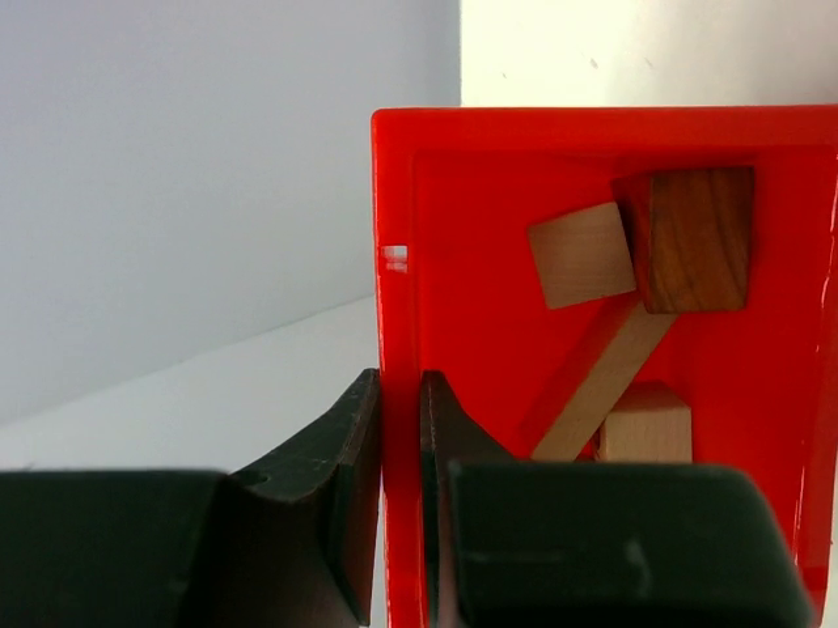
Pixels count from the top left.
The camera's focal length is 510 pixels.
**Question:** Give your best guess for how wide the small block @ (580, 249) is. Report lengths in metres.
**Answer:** My estimate is 0.028 m.

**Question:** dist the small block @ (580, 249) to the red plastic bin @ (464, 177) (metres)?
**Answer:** 0.044 m

